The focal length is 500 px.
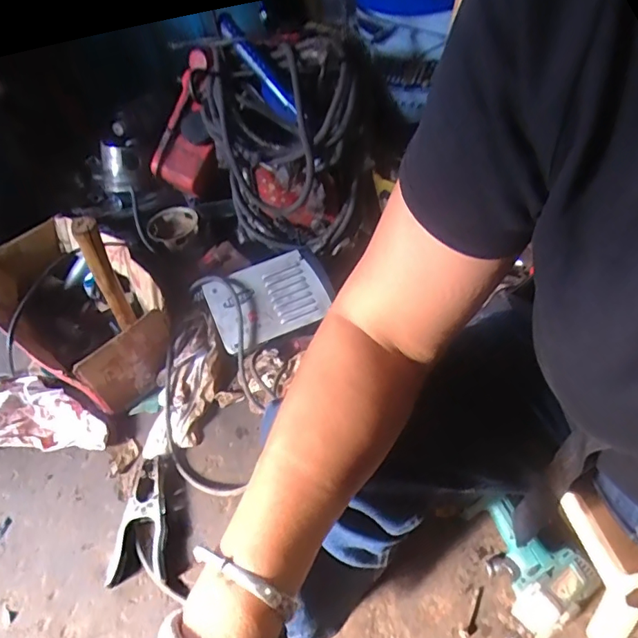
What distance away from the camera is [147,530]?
2.576ft

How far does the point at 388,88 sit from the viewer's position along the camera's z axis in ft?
2.98

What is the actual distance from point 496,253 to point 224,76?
76.9 centimetres

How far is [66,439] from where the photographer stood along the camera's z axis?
89.6 cm

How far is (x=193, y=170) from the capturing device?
1.00 metres

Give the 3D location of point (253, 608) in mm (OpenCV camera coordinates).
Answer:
(-33, 143, 249)

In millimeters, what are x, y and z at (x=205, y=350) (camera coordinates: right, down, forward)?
(-208, 58, 925)

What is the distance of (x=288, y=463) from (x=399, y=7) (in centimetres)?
81.4

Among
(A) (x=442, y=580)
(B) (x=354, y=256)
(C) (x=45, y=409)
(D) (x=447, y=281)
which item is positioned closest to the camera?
(D) (x=447, y=281)

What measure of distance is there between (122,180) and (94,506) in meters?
0.66

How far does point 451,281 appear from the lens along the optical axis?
0.28 meters

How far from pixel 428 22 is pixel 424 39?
3.4 centimetres

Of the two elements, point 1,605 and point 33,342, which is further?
point 33,342

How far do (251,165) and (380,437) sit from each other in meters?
0.75

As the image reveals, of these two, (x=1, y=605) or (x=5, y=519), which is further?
(x=5, y=519)

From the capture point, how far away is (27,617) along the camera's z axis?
0.73 metres

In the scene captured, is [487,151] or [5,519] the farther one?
[5,519]

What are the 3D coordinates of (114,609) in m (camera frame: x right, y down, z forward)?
(-0.298, 0.423, 0.734)

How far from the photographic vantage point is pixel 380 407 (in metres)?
0.31

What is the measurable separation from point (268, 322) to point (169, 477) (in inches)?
12.28

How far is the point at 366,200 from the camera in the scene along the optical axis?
3.343ft

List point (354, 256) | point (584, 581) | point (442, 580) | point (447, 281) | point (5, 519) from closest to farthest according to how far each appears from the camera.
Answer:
point (447, 281) → point (584, 581) → point (442, 580) → point (5, 519) → point (354, 256)

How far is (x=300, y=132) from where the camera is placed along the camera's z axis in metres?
0.85
